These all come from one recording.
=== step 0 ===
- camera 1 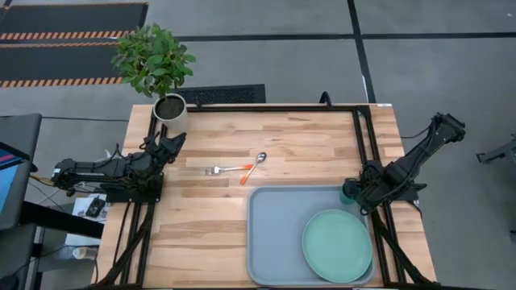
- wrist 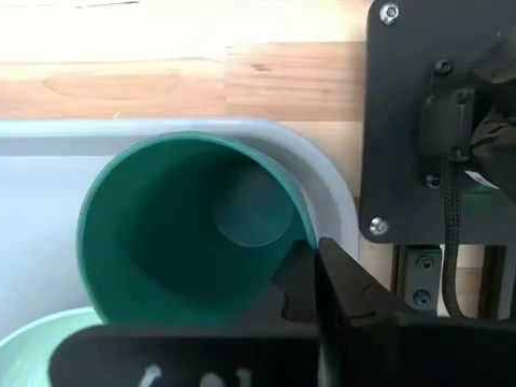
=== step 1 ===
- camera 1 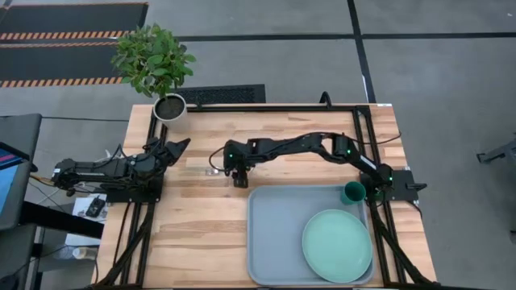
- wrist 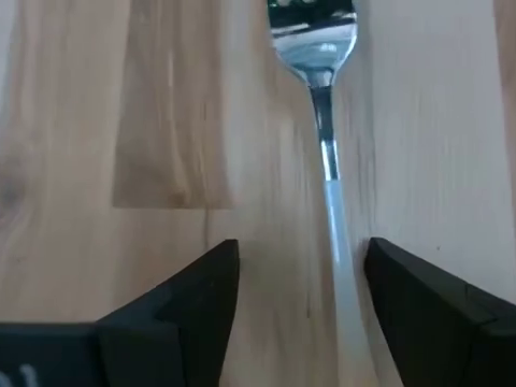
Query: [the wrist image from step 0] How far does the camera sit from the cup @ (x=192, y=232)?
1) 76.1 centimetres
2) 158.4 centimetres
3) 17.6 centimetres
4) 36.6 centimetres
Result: 3) 17.6 centimetres
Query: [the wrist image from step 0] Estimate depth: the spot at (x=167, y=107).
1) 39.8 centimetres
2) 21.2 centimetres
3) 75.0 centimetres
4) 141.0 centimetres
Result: 2) 21.2 centimetres
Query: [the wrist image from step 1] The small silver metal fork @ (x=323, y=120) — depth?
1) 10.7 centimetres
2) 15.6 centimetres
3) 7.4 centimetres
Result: 1) 10.7 centimetres
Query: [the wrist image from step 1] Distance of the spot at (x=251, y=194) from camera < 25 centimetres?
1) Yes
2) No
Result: 1) Yes
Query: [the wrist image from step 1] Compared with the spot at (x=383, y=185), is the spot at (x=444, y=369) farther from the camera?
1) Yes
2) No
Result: 2) No
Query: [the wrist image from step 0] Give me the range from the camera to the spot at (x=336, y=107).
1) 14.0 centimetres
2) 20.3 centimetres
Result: 2) 20.3 centimetres
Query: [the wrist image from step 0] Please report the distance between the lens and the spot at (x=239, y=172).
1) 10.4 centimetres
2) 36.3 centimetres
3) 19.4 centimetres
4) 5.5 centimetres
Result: 3) 19.4 centimetres
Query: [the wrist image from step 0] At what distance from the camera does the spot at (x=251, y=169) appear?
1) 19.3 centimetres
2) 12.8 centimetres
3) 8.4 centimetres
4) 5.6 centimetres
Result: 1) 19.3 centimetres
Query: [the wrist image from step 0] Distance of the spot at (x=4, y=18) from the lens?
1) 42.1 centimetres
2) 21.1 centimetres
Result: 2) 21.1 centimetres
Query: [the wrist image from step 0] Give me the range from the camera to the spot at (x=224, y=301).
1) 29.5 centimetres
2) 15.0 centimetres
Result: 2) 15.0 centimetres
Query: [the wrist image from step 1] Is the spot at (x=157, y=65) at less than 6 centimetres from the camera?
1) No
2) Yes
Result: 1) No
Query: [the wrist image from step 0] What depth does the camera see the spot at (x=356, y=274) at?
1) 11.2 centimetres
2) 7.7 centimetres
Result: 2) 7.7 centimetres
